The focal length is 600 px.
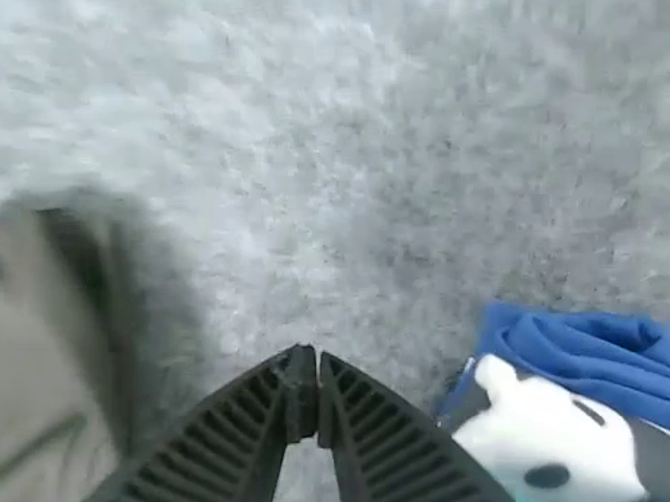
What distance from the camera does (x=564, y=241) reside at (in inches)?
6.06

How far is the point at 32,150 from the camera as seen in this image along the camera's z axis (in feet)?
0.48

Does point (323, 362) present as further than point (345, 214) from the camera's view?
No

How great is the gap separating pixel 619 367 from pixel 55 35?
0.15 metres

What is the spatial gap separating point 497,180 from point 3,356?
0.13 m

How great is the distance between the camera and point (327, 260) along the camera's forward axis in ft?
0.50

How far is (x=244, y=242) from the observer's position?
0.497ft

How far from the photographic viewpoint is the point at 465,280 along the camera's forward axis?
0.15 metres

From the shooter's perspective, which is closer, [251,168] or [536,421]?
[536,421]

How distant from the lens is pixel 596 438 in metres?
0.12

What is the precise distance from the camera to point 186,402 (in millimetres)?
162

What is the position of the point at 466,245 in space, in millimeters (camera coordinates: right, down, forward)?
(34, -1, 153)

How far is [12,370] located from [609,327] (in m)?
0.15

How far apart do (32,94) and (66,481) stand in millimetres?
100

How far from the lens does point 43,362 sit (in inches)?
6.14

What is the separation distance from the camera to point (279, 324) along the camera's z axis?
0.16 metres

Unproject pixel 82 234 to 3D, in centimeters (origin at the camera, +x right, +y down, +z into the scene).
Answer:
(-6.1, -0.4, 15.0)

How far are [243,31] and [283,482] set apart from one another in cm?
11.8

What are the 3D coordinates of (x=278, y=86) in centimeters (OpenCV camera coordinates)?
(-1.3, -3.8, 14.2)

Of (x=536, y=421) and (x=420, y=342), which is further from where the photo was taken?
(x=420, y=342)

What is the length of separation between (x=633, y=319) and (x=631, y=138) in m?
0.04
